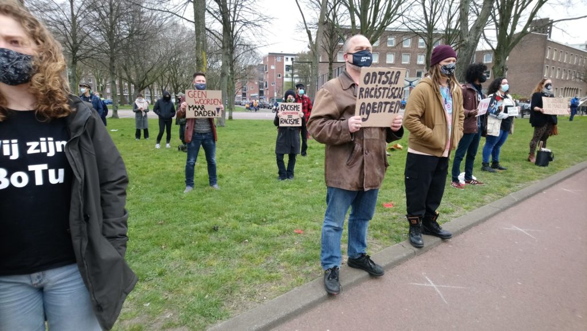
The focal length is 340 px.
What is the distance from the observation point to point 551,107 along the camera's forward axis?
863 centimetres

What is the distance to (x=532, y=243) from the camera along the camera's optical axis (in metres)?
4.32

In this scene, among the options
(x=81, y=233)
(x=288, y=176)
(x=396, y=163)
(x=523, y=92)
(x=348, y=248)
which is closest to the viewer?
(x=81, y=233)

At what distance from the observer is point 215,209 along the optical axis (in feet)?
17.1

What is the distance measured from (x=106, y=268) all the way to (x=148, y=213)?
363 centimetres

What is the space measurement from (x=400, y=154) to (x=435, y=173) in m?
6.62

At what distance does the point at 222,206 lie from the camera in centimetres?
540

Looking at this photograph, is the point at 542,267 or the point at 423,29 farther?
the point at 423,29

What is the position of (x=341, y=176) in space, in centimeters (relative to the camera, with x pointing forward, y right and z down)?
(299, 42, 9)

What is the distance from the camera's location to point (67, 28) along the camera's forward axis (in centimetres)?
2180

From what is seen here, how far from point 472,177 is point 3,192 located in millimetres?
7529

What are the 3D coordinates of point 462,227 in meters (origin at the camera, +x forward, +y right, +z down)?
(4.64, 2.30, 0.85)

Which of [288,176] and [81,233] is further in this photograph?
[288,176]

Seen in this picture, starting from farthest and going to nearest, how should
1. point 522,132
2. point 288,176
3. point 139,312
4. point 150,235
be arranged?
point 522,132 > point 288,176 > point 150,235 > point 139,312

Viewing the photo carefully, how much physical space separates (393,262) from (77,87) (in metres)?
32.6

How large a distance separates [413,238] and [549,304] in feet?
4.57

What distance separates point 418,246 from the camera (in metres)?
3.98

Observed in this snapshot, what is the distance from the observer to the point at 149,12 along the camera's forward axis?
69.0ft

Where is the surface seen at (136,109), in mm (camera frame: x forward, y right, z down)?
(12555, -5804, -2083)

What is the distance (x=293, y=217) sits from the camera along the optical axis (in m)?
4.89

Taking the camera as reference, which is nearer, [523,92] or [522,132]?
[522,132]

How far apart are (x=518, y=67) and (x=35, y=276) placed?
73.0 m

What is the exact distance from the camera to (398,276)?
3.46 m
